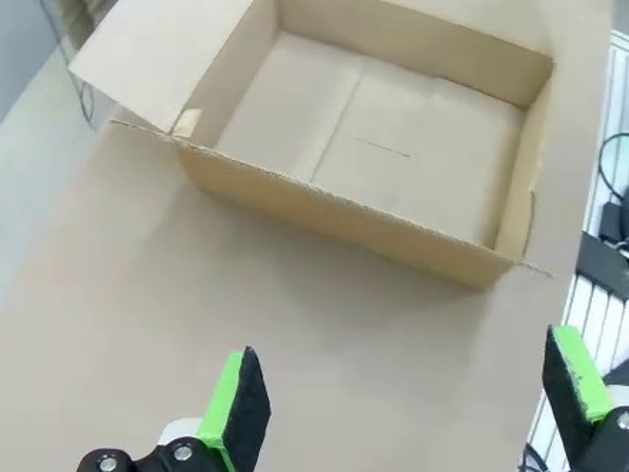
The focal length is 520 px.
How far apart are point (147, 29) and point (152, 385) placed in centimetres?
36.6

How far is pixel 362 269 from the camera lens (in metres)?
0.553

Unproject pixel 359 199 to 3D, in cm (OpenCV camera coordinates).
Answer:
(5.0, -4.1, 57.8)

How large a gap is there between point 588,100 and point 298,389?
20.95 inches

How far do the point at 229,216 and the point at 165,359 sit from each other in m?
0.172

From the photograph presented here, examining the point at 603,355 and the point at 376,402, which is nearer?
the point at 376,402

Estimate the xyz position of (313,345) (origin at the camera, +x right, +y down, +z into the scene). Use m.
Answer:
(-0.002, 0.113, 0.526)

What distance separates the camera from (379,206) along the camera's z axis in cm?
57.5

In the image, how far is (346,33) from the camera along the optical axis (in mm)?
618

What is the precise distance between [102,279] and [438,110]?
17.63 inches

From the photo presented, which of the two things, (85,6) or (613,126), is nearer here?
(613,126)

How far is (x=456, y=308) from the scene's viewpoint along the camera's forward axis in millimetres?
537

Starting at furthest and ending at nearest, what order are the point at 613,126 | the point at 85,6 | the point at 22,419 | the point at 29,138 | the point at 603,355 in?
the point at 29,138, the point at 85,6, the point at 613,126, the point at 603,355, the point at 22,419

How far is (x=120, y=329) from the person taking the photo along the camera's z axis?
0.531m

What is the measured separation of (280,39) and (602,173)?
549 millimetres

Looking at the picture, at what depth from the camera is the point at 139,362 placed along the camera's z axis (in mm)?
520

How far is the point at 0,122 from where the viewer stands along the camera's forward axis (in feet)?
5.460

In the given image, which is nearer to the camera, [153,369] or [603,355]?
[153,369]

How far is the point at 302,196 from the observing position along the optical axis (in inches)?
18.97

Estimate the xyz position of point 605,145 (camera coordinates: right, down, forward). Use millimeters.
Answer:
(489, -148, 769)

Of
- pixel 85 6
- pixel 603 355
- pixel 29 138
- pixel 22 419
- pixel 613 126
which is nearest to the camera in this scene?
pixel 22 419

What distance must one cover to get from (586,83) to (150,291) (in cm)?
63.0

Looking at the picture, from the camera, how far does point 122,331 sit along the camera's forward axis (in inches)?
20.88
